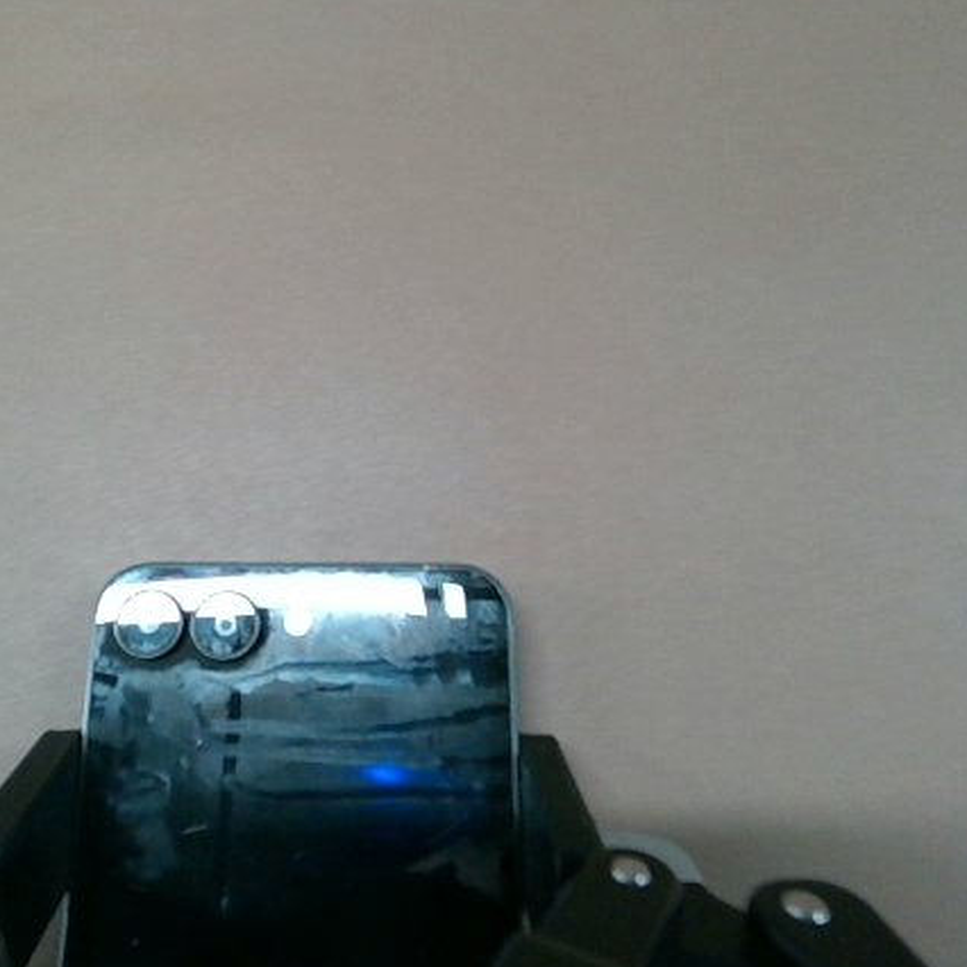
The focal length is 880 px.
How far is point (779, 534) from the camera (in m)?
0.16
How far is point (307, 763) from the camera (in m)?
0.14
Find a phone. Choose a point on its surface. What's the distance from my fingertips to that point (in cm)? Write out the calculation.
Where the fingertips would meet: pixel (306, 770), depth: about 16.4 cm
Phone: pixel (300, 816), depth: about 14.0 cm
Ahead = object depth - fingertip depth = 14.0 - 16.4 = -2.4 cm
Right of the fingertips: about 0.1 cm
Down from the fingertips: about -0.1 cm
Total distance = sqrt(ahead^2 + right^2 + down^2) = sqrt((-2.4)^2 + 0.1^2 + (-0.1)^2) = 2.4 cm
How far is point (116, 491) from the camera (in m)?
0.17
